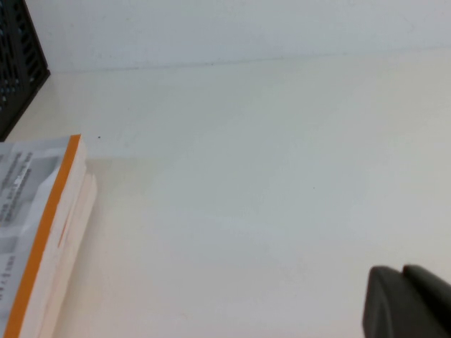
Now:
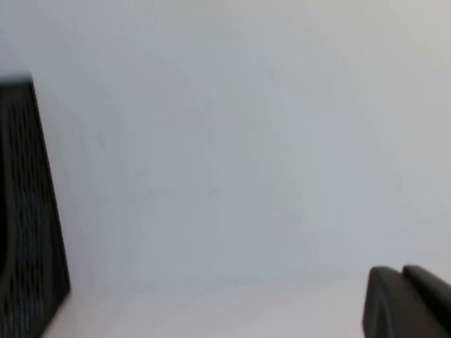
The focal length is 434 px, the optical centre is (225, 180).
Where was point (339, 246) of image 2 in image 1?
[344, 41]
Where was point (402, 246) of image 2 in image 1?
[414, 40]
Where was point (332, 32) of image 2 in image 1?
out of view
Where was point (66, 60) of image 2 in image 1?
out of view
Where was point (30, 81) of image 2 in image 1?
out of view
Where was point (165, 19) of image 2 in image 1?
out of view
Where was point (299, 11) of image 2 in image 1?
out of view
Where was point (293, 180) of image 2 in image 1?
out of view
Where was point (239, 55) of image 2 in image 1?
out of view
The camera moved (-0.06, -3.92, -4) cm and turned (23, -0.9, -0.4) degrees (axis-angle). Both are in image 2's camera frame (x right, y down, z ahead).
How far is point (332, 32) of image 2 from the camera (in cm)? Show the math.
In image 1: out of view, so can't triangulate
Estimated depth ≈ 53.4 cm
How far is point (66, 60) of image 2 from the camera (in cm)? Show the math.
In image 1: out of view, so can't triangulate
Estimated depth ≈ 55.3 cm
